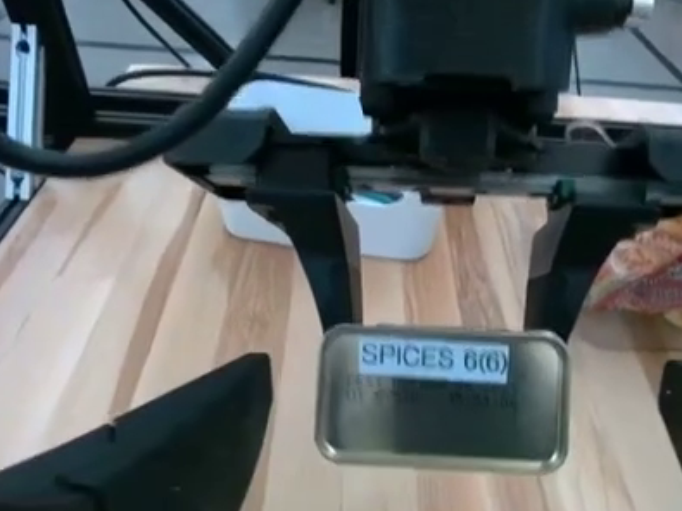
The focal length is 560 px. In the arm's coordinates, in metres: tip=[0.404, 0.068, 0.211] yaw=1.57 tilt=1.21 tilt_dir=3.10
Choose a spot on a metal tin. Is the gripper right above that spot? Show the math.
Metal tin: pixel (446, 420)
Where the gripper would land: (452, 462)
Gap right in the picture ≈ -0.002 m
Gap up in the picture ≈ 0.008 m
Picture right, in the arm's axes = (cos(yaw), sin(yaw)) = (cos(1.57), sin(1.57)) = (0.001, 1.000)
Picture up, in the arm's axes = (-sin(yaw), cos(yaw)) = (-1.000, 0.001)
Move = gap right · picture right + gap up · picture up = -0.002 · (0.001, 1.000) + 0.008 · (-1.000, 0.001) = (-0.008, -0.002) m
Goal = tip + move = (0.404, 0.068) + (-0.008, -0.002) = (0.396, 0.066) m
Length of the move = √((-0.008)² + (-0.002)²) = 0.008 m
Lined up (within 0.02 m)? 0.008 < 0.02, so yes
